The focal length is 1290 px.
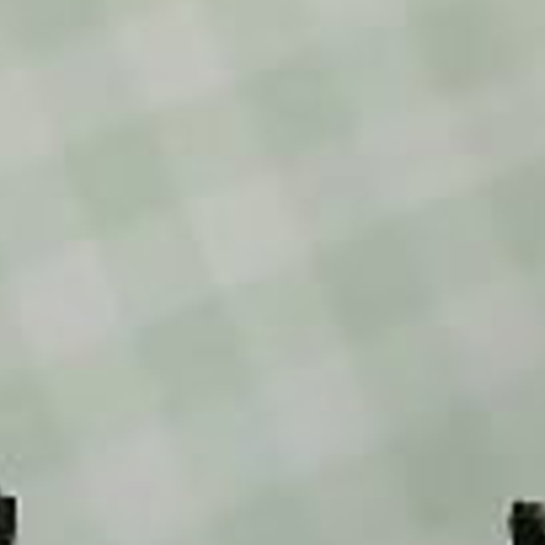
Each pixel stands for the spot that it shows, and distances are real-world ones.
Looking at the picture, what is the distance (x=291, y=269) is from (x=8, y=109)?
0.424ft

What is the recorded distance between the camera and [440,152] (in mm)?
527

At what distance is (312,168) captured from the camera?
0.521 m

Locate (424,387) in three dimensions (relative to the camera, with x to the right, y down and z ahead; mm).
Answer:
(60, 45, 506)

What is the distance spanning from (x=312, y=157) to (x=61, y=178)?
101 mm

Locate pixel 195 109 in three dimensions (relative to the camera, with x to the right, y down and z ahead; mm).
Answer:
(-31, -66, 522)

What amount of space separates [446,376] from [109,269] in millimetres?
139

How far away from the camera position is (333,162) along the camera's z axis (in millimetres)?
522

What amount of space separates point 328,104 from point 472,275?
0.091 m

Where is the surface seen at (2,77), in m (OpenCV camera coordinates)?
(-0.107, -0.078, 0.518)

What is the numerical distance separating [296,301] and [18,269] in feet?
0.359

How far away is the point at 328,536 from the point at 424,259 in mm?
117

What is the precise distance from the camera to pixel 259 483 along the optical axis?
0.492 meters

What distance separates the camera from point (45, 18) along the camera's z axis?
52.3 centimetres

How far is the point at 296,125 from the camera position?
52.4 centimetres

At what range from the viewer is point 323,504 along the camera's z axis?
493mm

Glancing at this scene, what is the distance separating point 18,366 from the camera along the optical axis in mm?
495

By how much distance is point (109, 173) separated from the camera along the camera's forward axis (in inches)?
20.23
